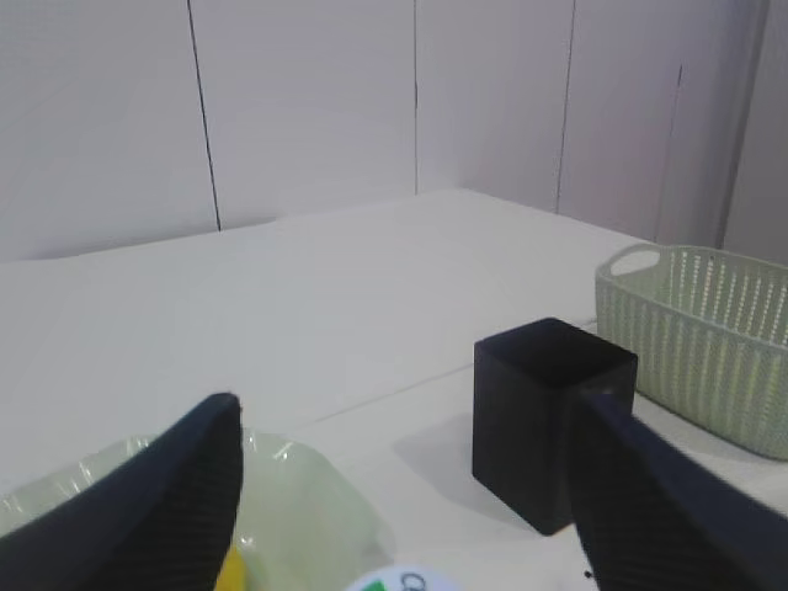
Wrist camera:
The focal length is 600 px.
The approach-axis offset between the TCP and the pen holder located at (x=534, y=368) is twenty-two centimetres.
Lining my fingers up with the pen holder takes a sideways move of eight centimetres right.
